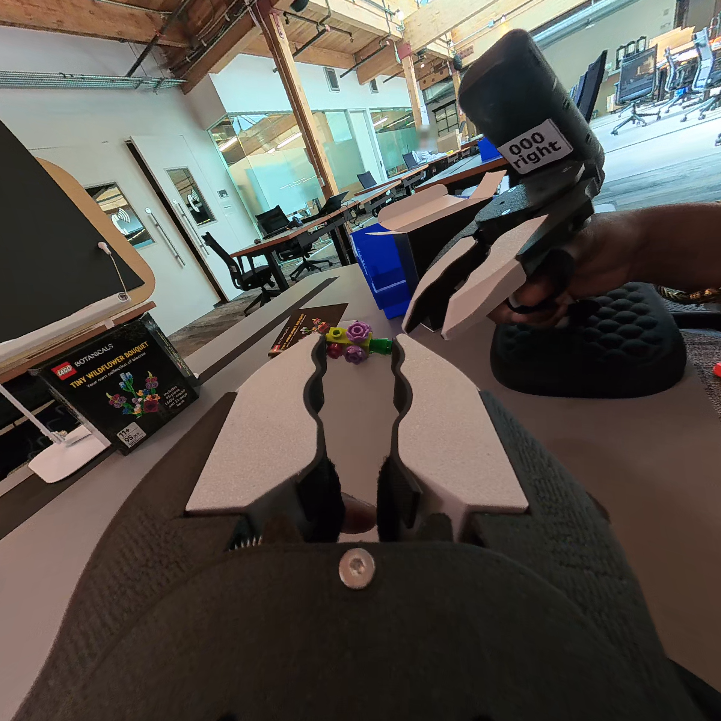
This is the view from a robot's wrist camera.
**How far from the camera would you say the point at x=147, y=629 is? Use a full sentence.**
Looking through the camera, the point at x=147, y=629 is about 4.3 centimetres away.

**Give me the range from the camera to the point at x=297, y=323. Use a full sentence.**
The point at x=297, y=323 appears at a camera distance of 50.4 centimetres.

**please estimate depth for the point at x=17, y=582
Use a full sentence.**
Measured from the camera, the point at x=17, y=582 is 25.5 centimetres away.

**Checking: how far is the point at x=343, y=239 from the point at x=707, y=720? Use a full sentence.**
The Euclidean distance from the point at x=343, y=239 to the point at x=707, y=720 measures 379.3 centimetres.

